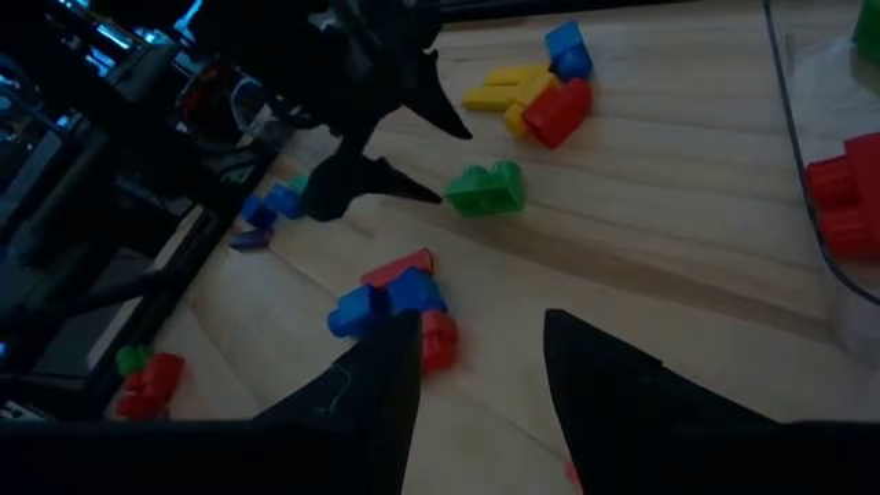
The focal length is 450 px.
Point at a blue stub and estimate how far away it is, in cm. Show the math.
Position in the image: (414, 290)
Opposite edges: (390, 292), (438, 289)
Size in pixels = √((438 − 390)² + (292 − 289)²) = 48 px
Real size ≈ 4.2 cm
Distance = focal length × real size ÷ size in pixels = 450 × 4.2 ÷ 48 = 39.4 cm
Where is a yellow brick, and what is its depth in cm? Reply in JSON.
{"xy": [505, 76], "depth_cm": 46.5}
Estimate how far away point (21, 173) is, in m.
0.914
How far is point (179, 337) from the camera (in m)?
0.630
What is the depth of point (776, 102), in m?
0.312
